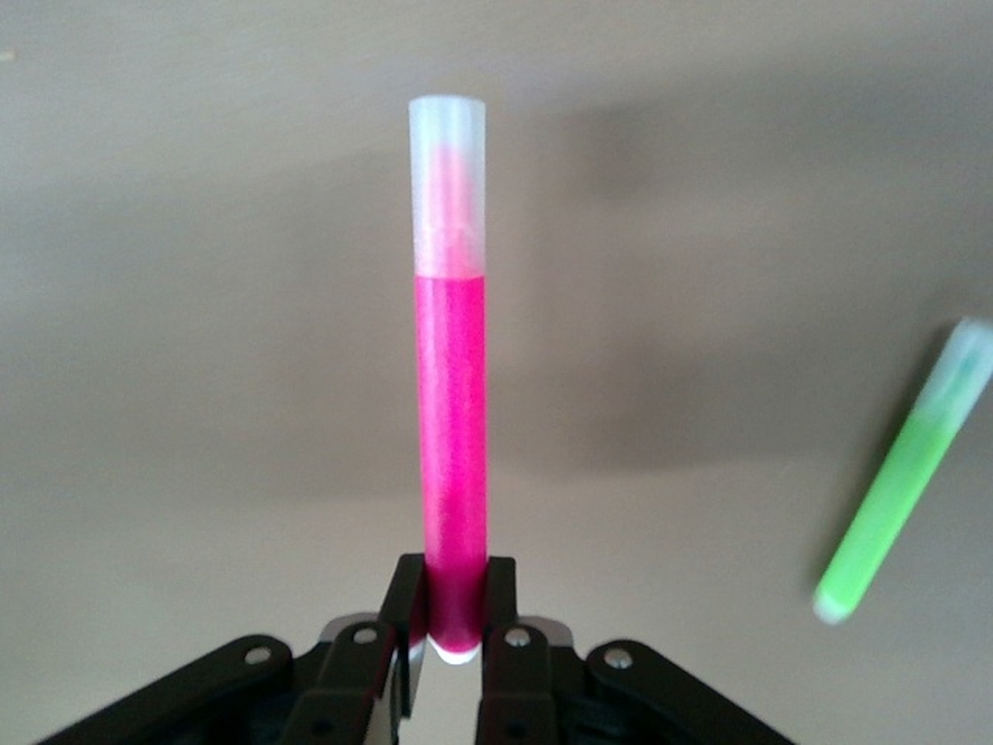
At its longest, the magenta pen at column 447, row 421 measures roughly 128 millimeters.
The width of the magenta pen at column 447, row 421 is 15 millimeters.
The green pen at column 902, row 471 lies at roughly 217 millimeters from the camera.
